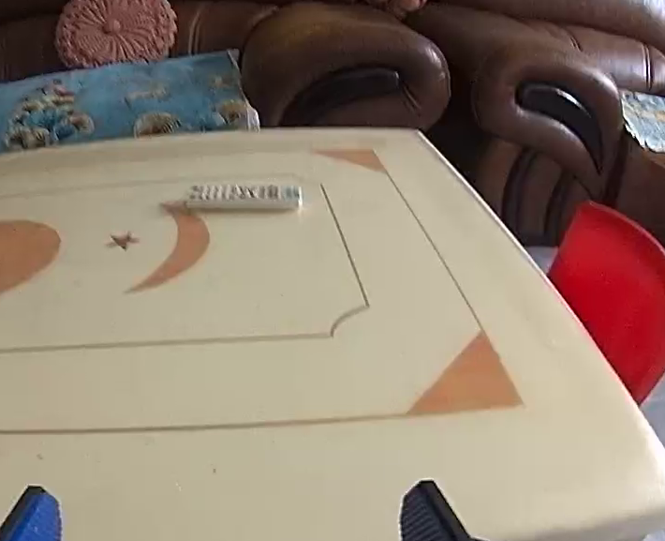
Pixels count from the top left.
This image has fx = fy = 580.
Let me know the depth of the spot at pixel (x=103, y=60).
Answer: 1.53 metres.
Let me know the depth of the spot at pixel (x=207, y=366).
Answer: 0.45 metres.
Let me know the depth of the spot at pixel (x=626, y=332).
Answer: 0.65 metres.
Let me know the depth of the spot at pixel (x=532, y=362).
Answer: 0.49 metres.
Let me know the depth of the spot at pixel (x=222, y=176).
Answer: 0.79 metres.
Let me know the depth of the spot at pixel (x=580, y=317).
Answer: 0.75 metres.
